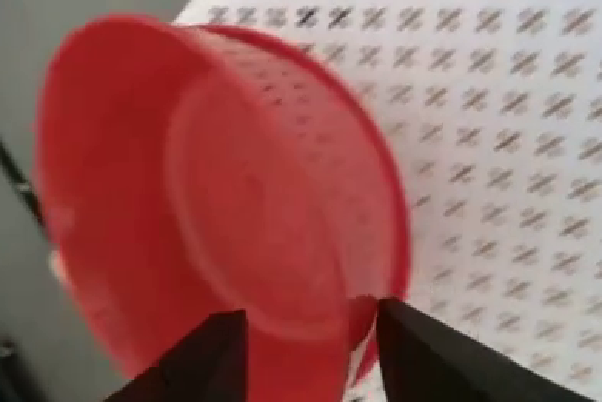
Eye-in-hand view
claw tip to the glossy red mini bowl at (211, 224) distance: 3in.
